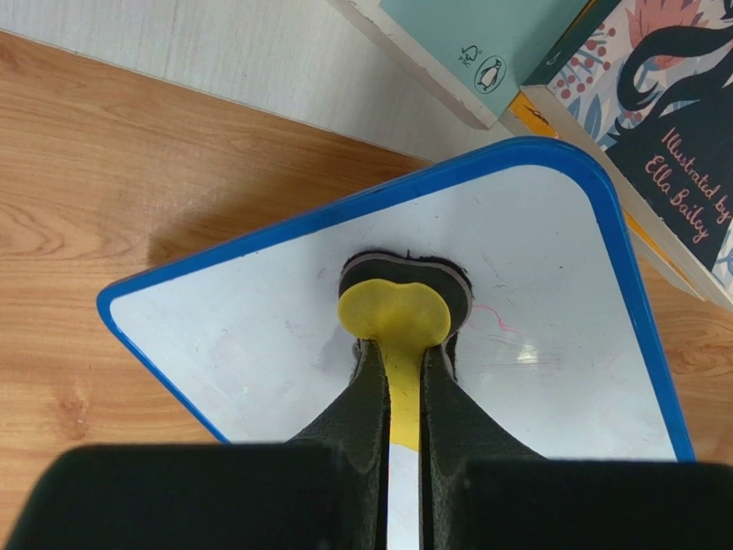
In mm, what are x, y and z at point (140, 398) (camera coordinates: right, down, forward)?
(-123, 67, 281)

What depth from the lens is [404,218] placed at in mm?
139

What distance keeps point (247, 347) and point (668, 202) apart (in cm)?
15.9

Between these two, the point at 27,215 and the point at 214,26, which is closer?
the point at 214,26

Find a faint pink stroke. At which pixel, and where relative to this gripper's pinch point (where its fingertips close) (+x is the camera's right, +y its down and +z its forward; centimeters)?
(501, 323), offset (2.8, -0.5, 0.2)

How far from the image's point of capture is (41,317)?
26.1cm

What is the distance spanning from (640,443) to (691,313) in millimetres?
195

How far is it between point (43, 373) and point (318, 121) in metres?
0.203

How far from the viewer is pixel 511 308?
0.481ft

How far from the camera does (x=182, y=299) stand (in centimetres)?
18.7

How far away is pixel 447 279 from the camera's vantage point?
134 millimetres

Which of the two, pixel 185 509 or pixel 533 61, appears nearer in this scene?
pixel 185 509

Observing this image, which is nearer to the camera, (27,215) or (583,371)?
(583,371)

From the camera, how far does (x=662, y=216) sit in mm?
162

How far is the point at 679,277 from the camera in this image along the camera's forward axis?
0.662ft

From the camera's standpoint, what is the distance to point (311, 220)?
15.1 cm

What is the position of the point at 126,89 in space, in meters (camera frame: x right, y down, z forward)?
(-0.107, -0.083, 0.234)

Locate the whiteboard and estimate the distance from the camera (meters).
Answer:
[562, 379], 0.157 meters
